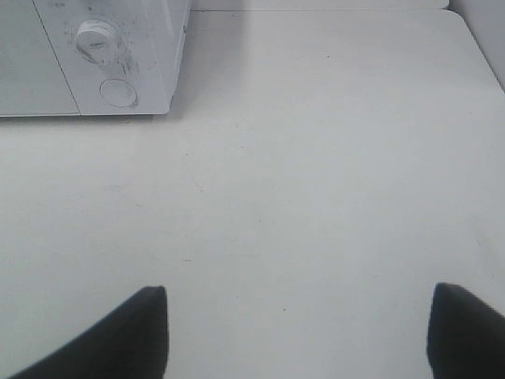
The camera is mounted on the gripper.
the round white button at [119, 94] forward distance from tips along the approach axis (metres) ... 0.393
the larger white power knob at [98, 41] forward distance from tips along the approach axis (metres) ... 0.344
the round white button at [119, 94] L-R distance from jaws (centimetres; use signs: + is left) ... +17.7
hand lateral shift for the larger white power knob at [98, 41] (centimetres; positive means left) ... +17.1
